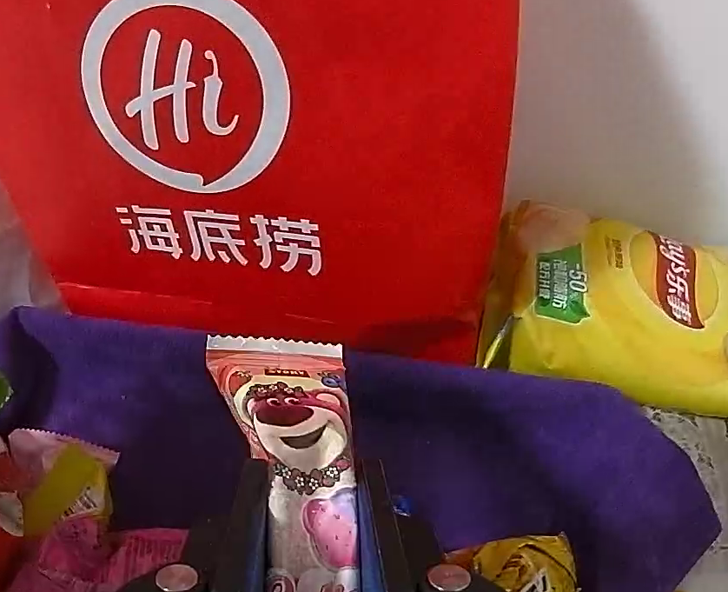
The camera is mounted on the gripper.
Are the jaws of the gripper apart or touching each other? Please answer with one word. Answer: Apart
Given 49cm, is pixel (401, 244) nearer the camera than that? Answer: yes
Determine whether the yellow crisp bag at (641, 322) is positioned farther from the camera than pixel (545, 117). Answer: no
Measure how far the pink bear packet at (310, 530) and the yellow crisp bag at (641, 322) are from each other. Round it. Answer: 21cm
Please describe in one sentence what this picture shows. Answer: A pink packet decorated with a cartoon bear stands between the jaws of a gripper, in front of purple fabric, with a red paper bag behind it, a yellow packet of crisps to the right and other colourful wrappers nearby.
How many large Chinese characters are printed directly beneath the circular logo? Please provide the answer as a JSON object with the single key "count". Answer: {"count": 3}
Which is the far one, the pink bear packet at (310, 530) or the red paper bag at (250, 114)? Answer: the red paper bag
